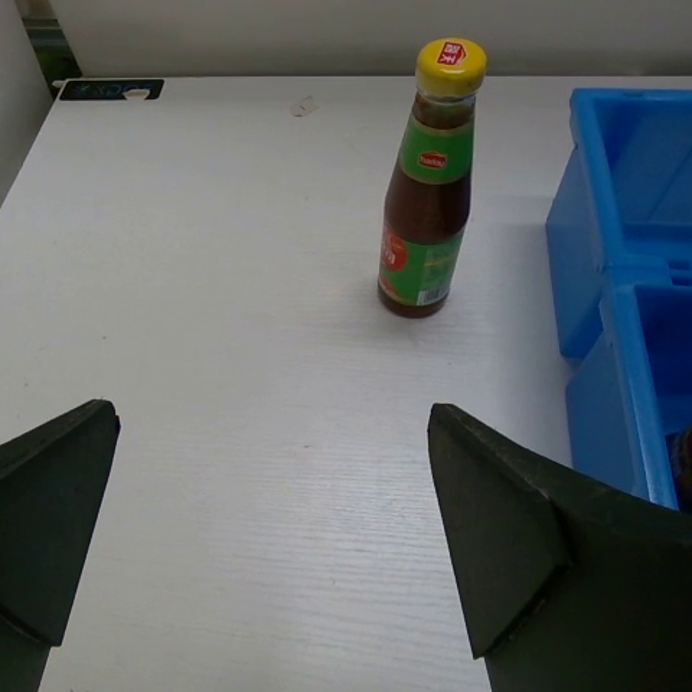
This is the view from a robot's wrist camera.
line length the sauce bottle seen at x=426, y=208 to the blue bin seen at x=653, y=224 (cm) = 23.6
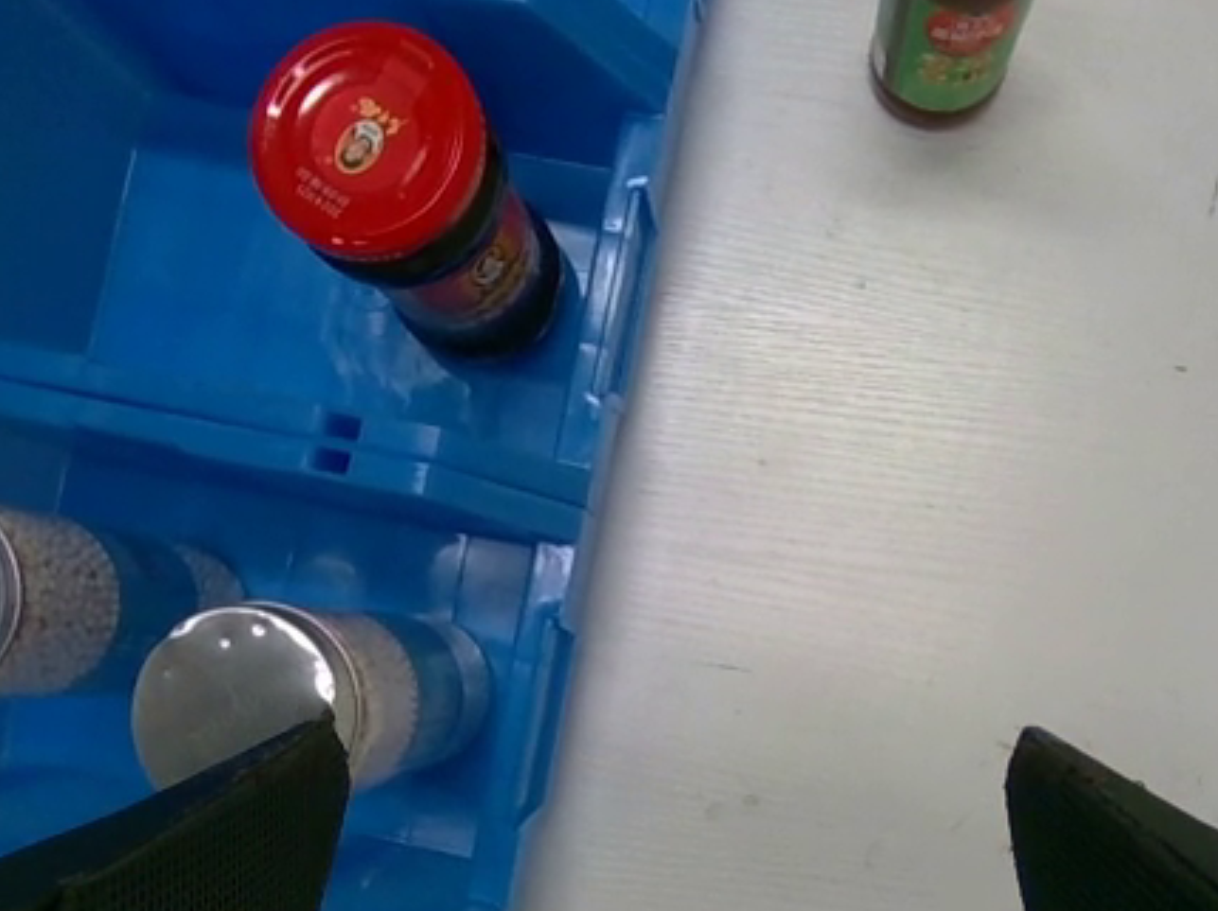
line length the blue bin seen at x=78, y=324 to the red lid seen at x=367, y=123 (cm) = 20.9
